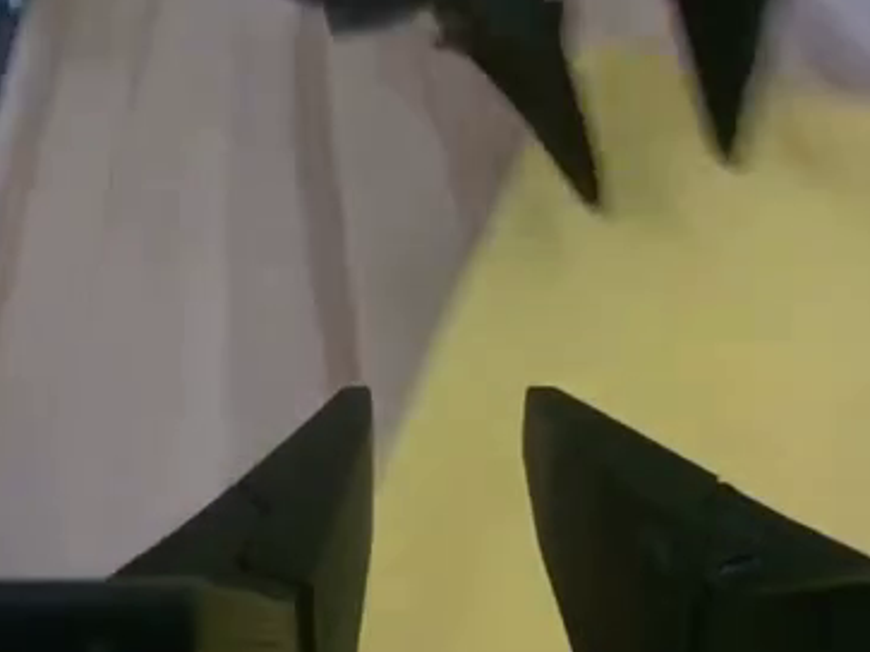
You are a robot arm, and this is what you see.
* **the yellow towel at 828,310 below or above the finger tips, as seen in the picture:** Above.
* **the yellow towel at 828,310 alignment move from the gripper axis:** 14.4 centimeters to the right / 4.7 centimeters down.
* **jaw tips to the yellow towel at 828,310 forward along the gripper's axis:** 14.8 centimeters.
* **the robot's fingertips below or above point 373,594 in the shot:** Above.
